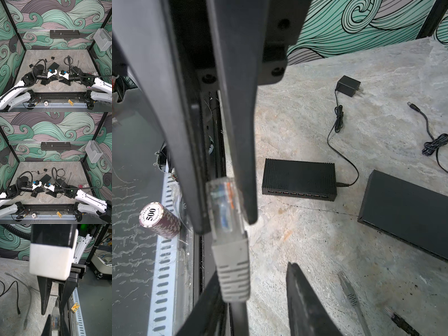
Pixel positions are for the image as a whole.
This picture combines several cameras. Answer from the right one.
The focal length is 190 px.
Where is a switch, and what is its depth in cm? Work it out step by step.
Pixel: (298, 174)
Opposite edges: (263, 175), (343, 183)
Size in pixels = √((343 − 263)² + (183 − 175)²) = 80 px
Real size ≈ 15.7 cm
Depth = focal length × real size ÷ size in pixels = 190 × 15.7 ÷ 80 = 37.3 cm
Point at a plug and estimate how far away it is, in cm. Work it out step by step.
Pixel: (223, 200)
Opposite edges: (223, 177), (235, 302)
Size in pixels = √((235 − 223)² + (302 − 177)²) = 126 px
Real size ≈ 4.4 cm
Depth = focal length × real size ÷ size in pixels = 190 × 4.4 ÷ 126 = 6.6 cm
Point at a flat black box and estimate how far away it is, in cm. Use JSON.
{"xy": [416, 221], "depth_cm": 31.2}
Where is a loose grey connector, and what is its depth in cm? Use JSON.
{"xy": [348, 288], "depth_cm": 29.4}
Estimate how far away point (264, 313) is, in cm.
28.8
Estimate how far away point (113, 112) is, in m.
0.560
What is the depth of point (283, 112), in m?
0.503
